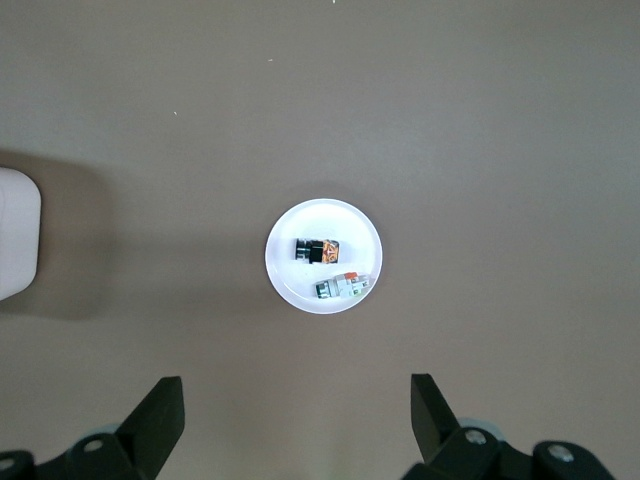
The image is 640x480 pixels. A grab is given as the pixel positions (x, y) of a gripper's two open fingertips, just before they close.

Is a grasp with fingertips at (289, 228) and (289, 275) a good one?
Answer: No

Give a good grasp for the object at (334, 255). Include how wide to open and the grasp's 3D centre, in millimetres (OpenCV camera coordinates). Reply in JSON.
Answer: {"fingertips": [[314, 267], [319, 232]], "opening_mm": 57, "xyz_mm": [-9, 14, 622]}

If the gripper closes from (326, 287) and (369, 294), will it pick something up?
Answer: No

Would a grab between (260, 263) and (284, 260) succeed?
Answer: Yes

